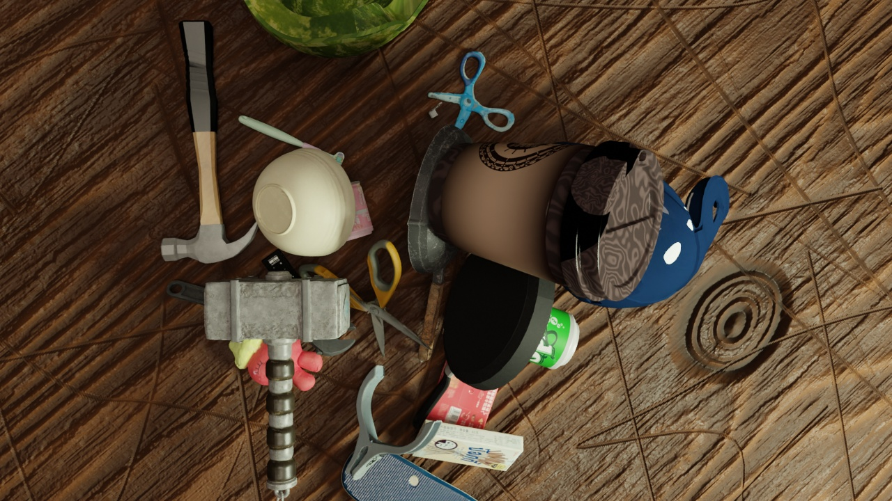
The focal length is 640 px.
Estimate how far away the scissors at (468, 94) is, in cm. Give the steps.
Edge pixels: (459, 64), (513, 125)
True span across the view ≈ 11.9 cm
Span in pixels = √((513 − 459)² + (125 − 64)²) = 81 px
Depth = focal length × true span ÷ span in pixels = 640 × 11.9 ÷ 81 = 94.0 cm
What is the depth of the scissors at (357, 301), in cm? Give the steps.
Edge pixels: (389, 241), (426, 350)
True span across the view ≈ 16.0 cm
Span in pixels = √((426 − 389)² + (350 − 241)²) = 115 px
Depth = focal length × true span ÷ span in pixels = 640 × 16.0 ÷ 115 = 89.0 cm
